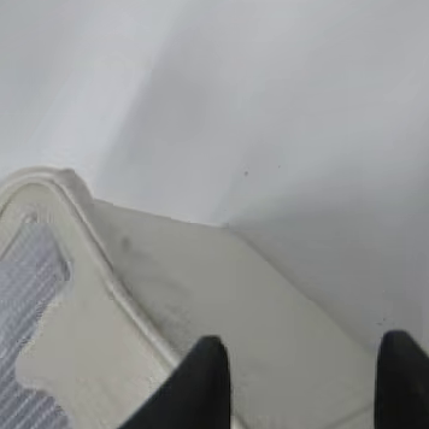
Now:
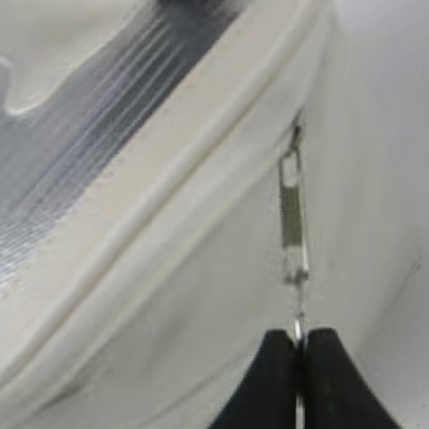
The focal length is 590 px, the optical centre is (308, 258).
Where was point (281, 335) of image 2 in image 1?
on the gripper
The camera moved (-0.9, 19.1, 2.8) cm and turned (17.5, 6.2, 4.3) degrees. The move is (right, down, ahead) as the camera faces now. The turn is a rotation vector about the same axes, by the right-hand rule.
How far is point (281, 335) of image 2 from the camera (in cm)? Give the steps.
Match in image 1: it moves with the camera, so can't triangulate
Estimated depth ~ 11.5 cm
